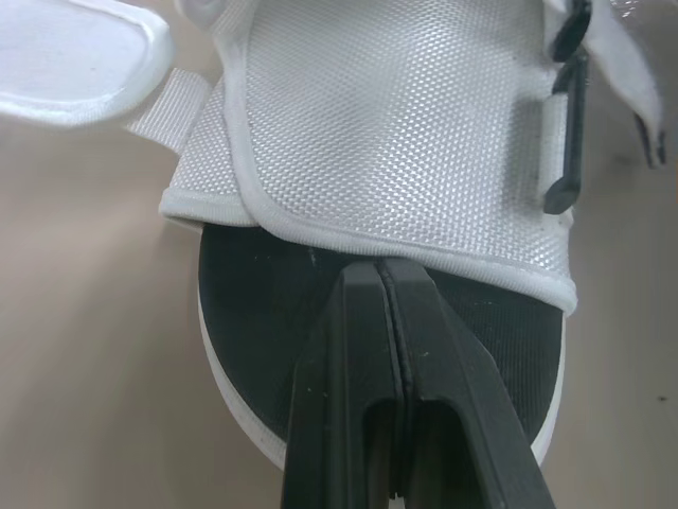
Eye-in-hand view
The range from the camera to the spot at pixel x=485, y=24 is 112 millimetres.
The range from the camera to the spot at pixel x=493, y=165 is 101 millimetres.
The range from the camera to the spot at pixel x=407, y=49 is 108 millimetres.
The range from the camera to the spot at pixel x=356, y=325 is 66 millimetres.
The range from the camera to the spot at pixel x=404, y=135 is 102 millimetres.
The range from the camera to the spot at pixel x=229, y=65 is 115 millimetres.
From the look of it, the spot at pixel x=514, y=147 is 103 millimetres from the camera.
